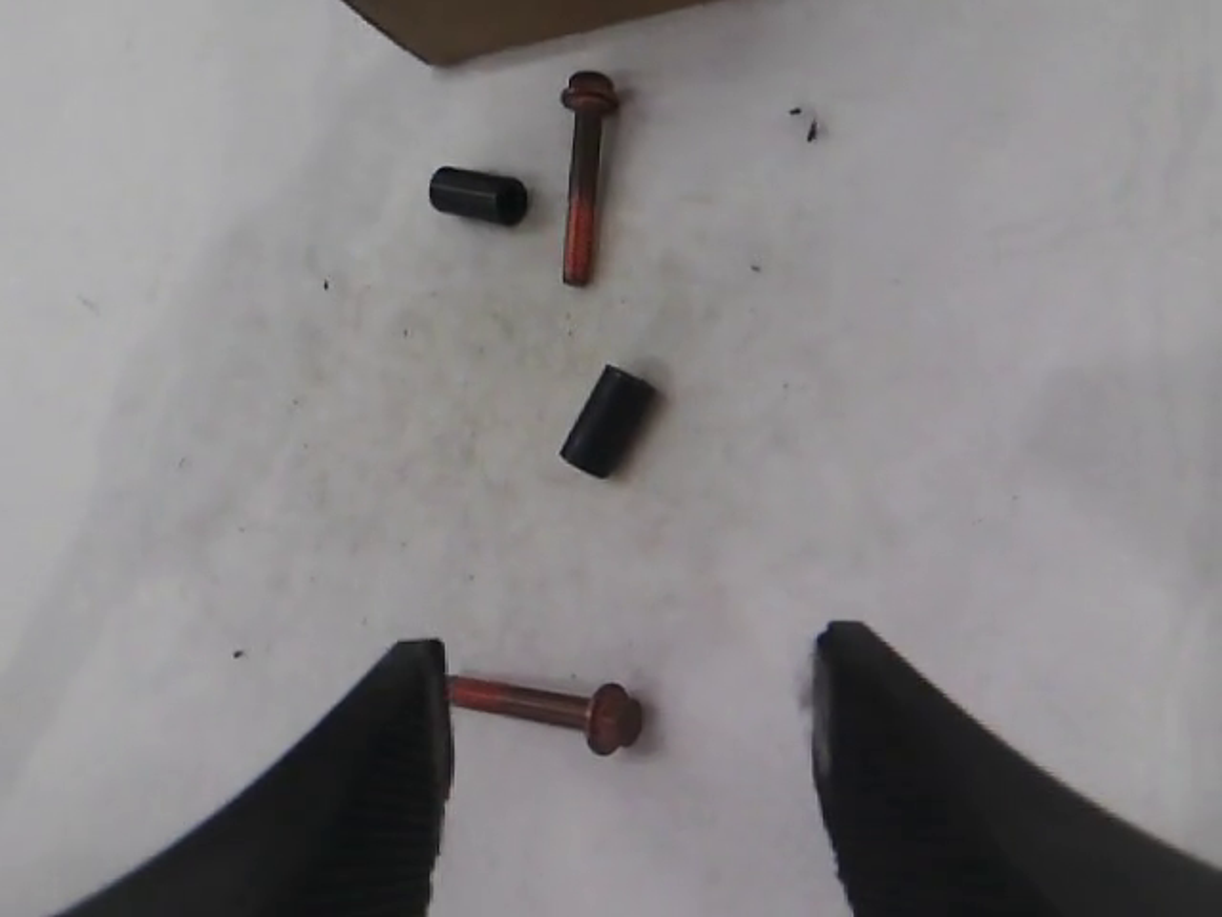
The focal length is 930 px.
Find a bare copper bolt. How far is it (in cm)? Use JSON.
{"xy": [587, 96], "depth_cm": 31.3}
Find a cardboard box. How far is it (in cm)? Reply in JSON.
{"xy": [443, 33], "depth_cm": 34.1}
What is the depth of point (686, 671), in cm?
27.5
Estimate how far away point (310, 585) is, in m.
0.354
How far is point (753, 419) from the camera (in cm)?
27.9
